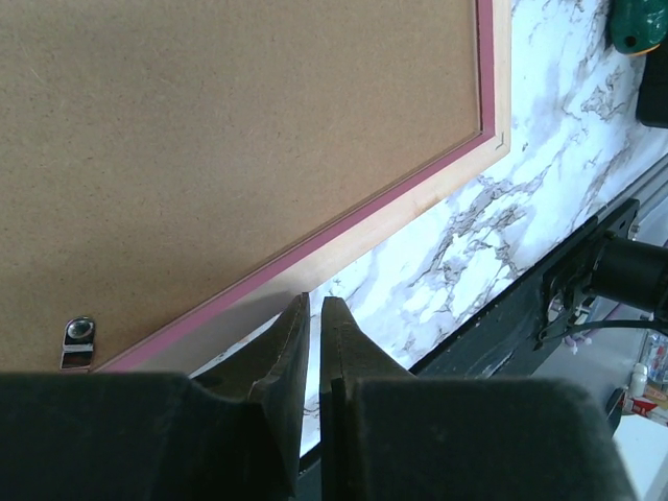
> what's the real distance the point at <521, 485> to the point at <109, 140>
4.5 inches
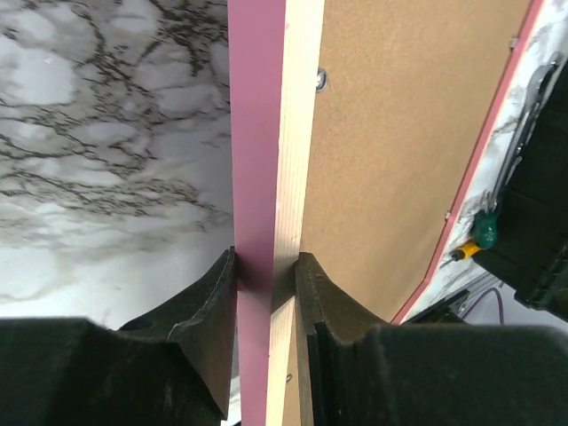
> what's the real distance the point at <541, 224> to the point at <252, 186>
21.3 inches
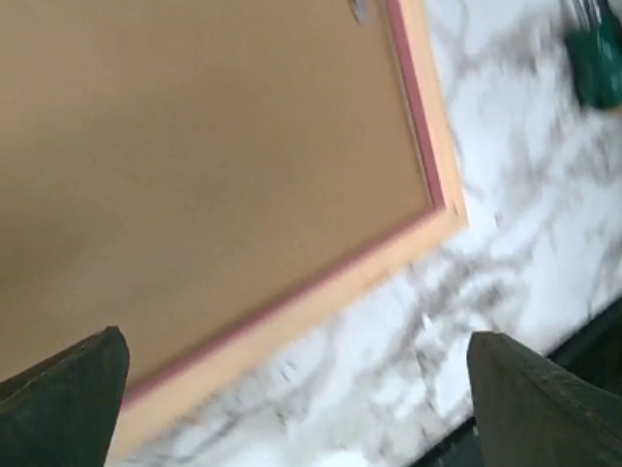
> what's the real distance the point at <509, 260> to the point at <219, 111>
8.8 inches
